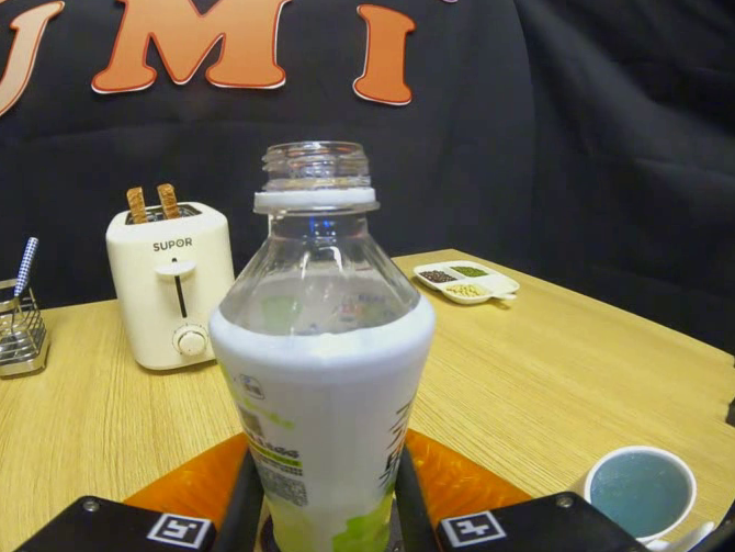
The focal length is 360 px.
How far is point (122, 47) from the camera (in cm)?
38.1
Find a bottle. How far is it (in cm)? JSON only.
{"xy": [323, 322], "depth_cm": 7.6}
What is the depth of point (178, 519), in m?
0.066
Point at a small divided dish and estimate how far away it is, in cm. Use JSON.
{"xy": [464, 281], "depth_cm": 57.9}
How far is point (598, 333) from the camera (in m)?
0.403
